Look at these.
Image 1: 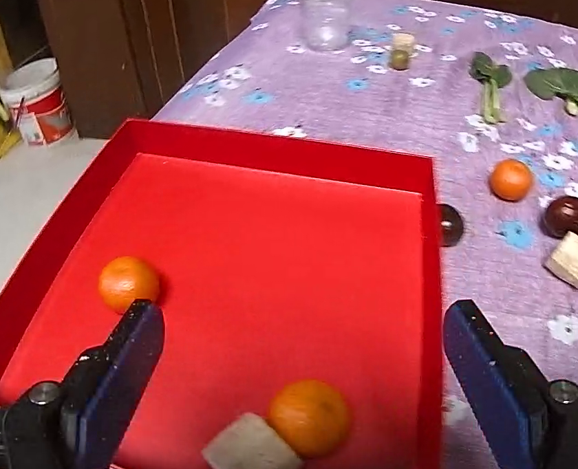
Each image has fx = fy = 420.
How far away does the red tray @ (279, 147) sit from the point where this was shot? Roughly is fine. approximately 30 centimeters
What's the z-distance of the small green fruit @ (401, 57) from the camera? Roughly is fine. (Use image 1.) approximately 43 centimeters
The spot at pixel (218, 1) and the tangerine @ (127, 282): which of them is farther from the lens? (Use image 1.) the spot at pixel (218, 1)
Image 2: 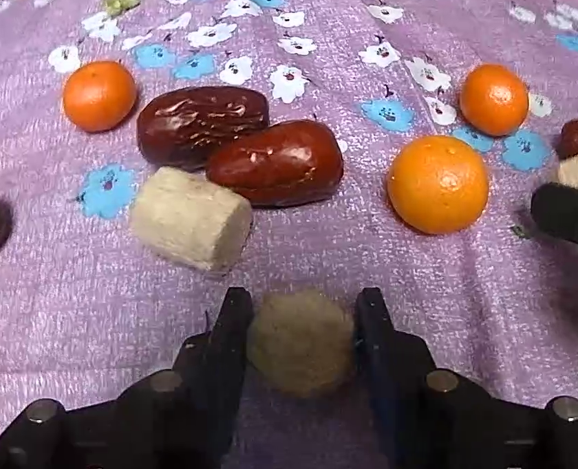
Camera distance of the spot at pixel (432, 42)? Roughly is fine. approximately 21 centimeters
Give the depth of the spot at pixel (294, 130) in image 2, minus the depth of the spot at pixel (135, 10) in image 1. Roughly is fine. -111 centimeters
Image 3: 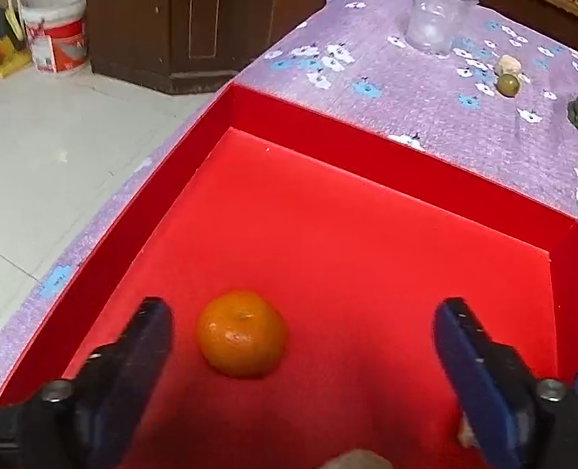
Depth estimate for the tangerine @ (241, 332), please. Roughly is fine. approximately 15 centimeters
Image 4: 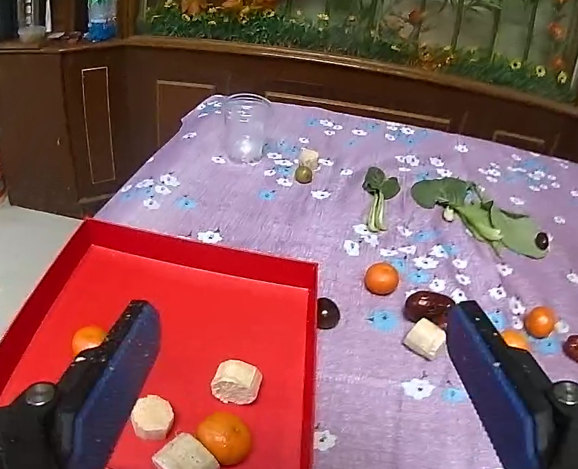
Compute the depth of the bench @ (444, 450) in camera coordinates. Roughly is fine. approximately 28 centimeters
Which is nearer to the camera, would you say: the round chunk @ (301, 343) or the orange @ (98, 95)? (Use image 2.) the round chunk
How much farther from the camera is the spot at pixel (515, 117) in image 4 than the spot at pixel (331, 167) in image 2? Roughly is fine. 123 centimeters
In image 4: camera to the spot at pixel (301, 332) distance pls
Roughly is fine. approximately 36 centimeters
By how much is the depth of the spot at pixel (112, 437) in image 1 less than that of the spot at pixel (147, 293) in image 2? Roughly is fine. 6 centimeters
